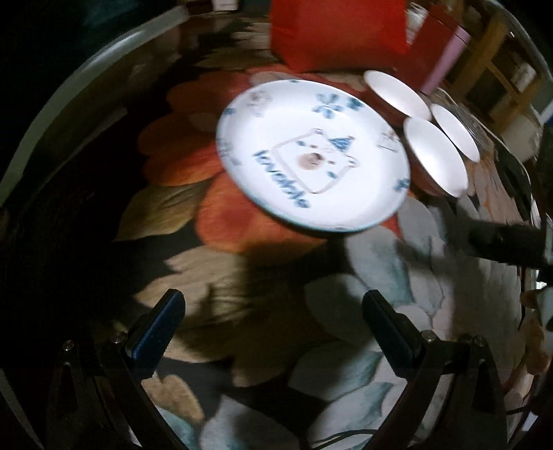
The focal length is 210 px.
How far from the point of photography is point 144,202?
0.565 ft

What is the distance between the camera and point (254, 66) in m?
0.27

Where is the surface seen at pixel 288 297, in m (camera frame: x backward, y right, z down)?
(-0.163, 0.010, 0.053)

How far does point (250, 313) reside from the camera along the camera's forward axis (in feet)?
0.51

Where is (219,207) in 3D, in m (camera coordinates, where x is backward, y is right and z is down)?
(-0.181, -0.048, -0.020)

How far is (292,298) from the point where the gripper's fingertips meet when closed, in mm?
40

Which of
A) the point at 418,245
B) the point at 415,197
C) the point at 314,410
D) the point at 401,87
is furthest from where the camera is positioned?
the point at 401,87

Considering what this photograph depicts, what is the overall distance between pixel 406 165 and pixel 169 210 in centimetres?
22.7

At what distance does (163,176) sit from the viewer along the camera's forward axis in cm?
18.3

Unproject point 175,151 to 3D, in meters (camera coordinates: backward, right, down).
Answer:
(-0.194, -0.105, -0.083)

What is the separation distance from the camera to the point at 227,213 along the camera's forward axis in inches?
7.07

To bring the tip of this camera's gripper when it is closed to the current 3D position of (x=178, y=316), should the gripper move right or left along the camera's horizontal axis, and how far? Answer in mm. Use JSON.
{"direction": "left", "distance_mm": 51}

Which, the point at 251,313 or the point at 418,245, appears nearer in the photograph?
the point at 251,313

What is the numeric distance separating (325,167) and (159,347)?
19.4 cm

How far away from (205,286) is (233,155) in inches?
4.29

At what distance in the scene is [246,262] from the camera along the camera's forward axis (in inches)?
6.62

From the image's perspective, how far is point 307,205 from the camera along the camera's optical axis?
7.10 inches

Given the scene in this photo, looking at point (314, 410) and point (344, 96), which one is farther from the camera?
point (344, 96)

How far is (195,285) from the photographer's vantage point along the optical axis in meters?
0.16

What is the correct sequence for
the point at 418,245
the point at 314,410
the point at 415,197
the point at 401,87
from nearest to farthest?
the point at 314,410 < the point at 418,245 < the point at 415,197 < the point at 401,87

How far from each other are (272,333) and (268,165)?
0.472 ft

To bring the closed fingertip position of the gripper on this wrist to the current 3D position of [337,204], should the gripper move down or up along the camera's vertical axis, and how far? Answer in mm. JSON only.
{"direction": "up", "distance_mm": 59}

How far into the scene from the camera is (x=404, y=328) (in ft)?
0.23

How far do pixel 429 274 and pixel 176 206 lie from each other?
26.5 cm

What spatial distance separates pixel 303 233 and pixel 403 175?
11.3cm

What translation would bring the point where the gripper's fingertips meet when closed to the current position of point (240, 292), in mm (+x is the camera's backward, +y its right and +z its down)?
(-29, -27, 13)

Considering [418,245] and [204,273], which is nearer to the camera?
[204,273]
